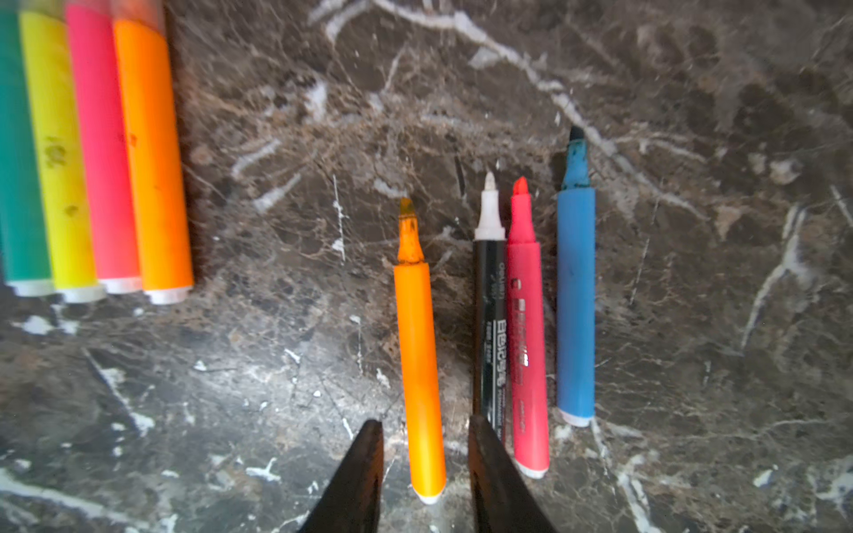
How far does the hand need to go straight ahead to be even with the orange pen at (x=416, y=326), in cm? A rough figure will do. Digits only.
4
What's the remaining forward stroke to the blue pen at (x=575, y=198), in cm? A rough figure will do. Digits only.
6
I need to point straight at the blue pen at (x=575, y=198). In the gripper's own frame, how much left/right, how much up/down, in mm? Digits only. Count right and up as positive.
(63, 55)
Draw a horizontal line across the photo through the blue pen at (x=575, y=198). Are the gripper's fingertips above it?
no
